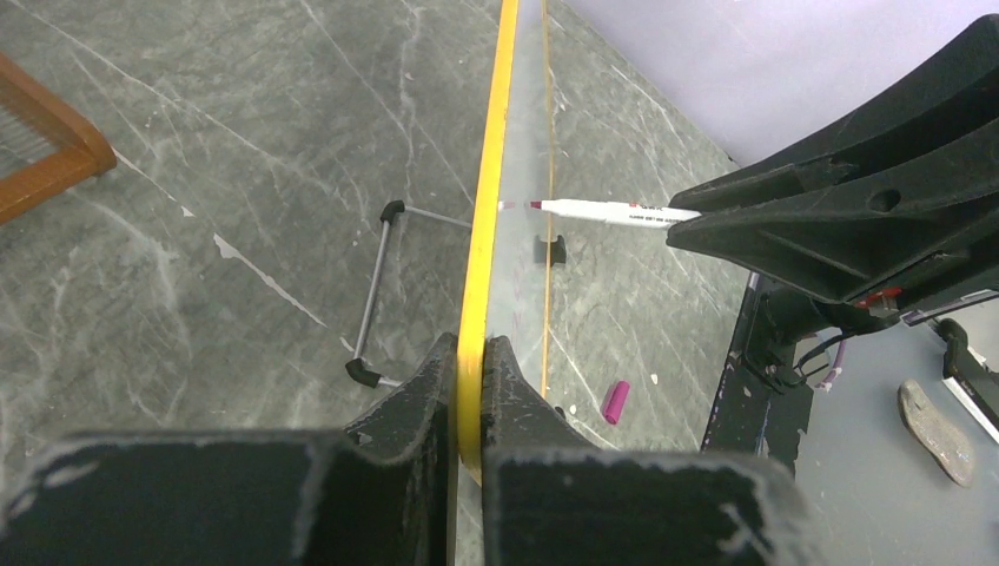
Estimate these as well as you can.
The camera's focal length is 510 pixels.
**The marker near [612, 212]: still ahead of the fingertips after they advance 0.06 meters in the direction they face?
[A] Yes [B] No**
A

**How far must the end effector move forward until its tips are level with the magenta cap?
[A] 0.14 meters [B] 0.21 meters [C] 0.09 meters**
A

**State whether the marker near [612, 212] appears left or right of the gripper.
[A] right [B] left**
A

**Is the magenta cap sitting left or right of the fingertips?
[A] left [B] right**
B

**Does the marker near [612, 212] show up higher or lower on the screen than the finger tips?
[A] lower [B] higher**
B

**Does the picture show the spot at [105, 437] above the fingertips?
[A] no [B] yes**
A

